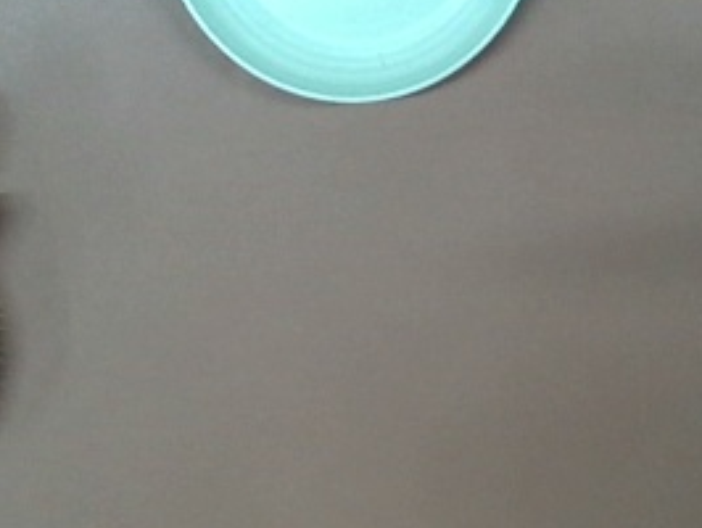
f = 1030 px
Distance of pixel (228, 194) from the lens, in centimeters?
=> 59.3
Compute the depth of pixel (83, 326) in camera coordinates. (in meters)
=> 0.619
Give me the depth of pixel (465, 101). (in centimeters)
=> 57.2
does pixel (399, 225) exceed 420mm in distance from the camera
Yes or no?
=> Yes
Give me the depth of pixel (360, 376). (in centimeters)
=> 61.7
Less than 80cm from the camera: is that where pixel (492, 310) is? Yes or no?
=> Yes
